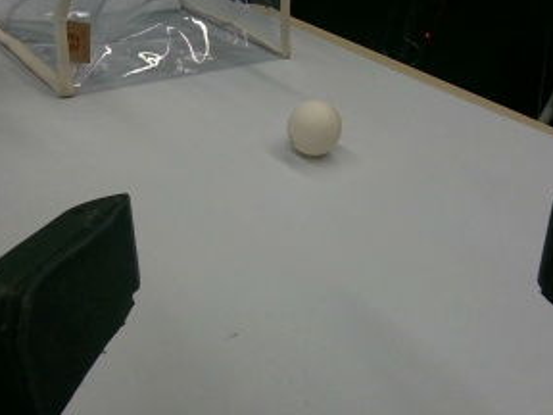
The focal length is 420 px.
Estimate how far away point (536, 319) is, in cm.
21.9
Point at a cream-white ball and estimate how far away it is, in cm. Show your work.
Location: (315, 123)
Opposite edges: (314, 100), (314, 154)
Size in pixels = 154 − 100 = 54 px
Real size ≈ 3.8 cm
Depth = focal length × real size / size in pixels = 420 × 3.8 / 54 = 29.6 cm
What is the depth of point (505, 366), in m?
0.193
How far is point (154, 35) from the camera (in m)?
0.473
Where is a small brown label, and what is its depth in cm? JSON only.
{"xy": [77, 29], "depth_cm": 32.7}
